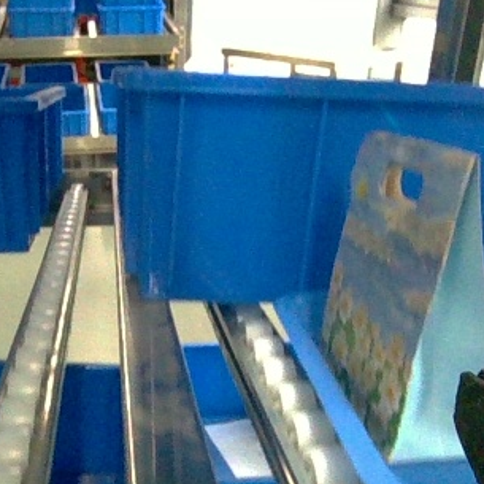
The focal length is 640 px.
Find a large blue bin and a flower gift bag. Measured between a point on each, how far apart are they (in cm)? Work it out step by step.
Large blue bin: at (235, 210), depth ≈ 46.7 cm
Flower gift bag: at (408, 308), depth ≈ 30.4 cm
Offset in the image plane ≈ 8.4 cm
Depth offset = 46.7 - 30.4 = 16.3 cm
Distance = sqrt(offset in the image plane^2 + depth offset^2) = sqrt(8.4^2 + 16.3^2) = 18.3 cm
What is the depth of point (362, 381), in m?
0.342
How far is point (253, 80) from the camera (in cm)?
43.1
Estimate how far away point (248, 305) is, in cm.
51.5
